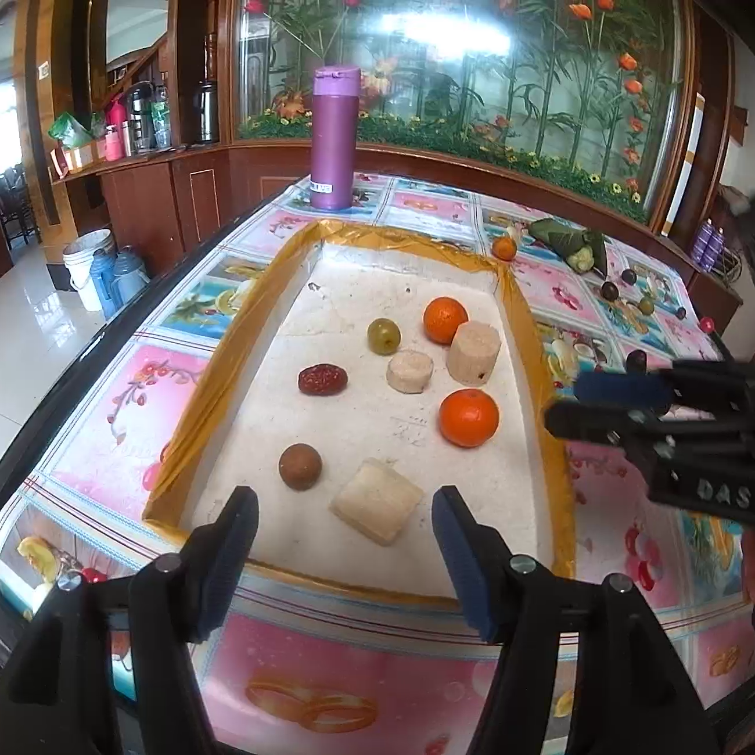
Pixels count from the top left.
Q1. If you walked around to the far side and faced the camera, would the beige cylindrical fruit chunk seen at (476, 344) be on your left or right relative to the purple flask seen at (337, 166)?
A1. left

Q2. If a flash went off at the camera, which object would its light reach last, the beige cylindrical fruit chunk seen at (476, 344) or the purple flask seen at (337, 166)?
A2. the purple flask

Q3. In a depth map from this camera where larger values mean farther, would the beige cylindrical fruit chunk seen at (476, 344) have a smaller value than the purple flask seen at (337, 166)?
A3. yes

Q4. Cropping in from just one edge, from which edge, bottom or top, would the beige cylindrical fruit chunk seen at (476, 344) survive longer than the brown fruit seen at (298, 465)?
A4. bottom

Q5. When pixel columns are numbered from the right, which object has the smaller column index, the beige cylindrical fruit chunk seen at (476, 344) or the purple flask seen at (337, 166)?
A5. the beige cylindrical fruit chunk

